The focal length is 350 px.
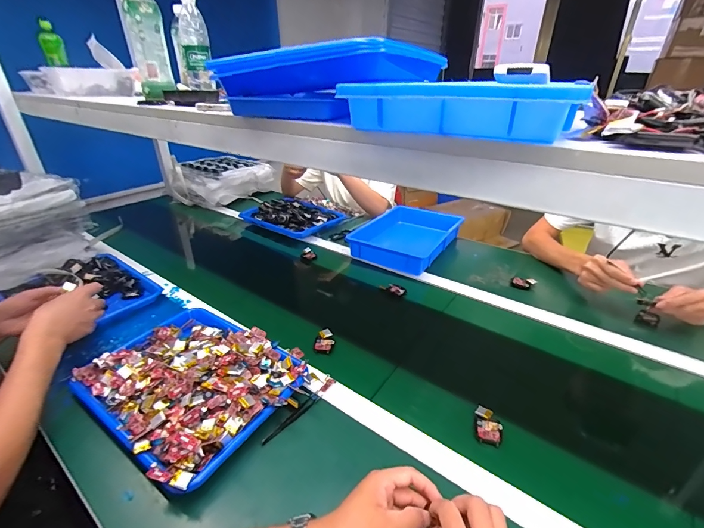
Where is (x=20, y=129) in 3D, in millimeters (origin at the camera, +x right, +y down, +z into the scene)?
(-965, -391, 1006)

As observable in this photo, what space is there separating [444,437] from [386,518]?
195 mm

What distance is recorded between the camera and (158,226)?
4.484ft

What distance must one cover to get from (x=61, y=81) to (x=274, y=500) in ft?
3.374

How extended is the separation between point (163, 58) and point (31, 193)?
1.680 feet

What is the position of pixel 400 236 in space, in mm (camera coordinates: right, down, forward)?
(165, -94, 1181)

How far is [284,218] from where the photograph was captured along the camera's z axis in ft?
3.752

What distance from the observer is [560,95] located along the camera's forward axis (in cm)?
26.1

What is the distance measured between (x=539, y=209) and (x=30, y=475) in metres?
0.845

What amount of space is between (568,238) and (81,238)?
7.999ft

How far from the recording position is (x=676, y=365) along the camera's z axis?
2.067ft

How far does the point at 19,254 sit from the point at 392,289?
882 millimetres

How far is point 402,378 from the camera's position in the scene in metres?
0.604

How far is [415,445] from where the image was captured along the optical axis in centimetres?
50.7

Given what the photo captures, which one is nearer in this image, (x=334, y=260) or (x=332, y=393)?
(x=332, y=393)

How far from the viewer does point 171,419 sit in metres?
0.470

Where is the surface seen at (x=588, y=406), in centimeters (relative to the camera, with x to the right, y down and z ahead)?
(64.4, 38.7, 94.1)

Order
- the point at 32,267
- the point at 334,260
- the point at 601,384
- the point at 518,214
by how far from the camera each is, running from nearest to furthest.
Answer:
the point at 32,267 < the point at 601,384 < the point at 334,260 < the point at 518,214

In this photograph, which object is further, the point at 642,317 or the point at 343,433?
the point at 642,317

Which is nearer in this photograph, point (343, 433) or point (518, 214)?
point (343, 433)

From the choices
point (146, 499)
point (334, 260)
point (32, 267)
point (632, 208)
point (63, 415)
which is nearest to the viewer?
point (632, 208)

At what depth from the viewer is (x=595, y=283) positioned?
74.9cm

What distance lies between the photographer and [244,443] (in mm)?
483
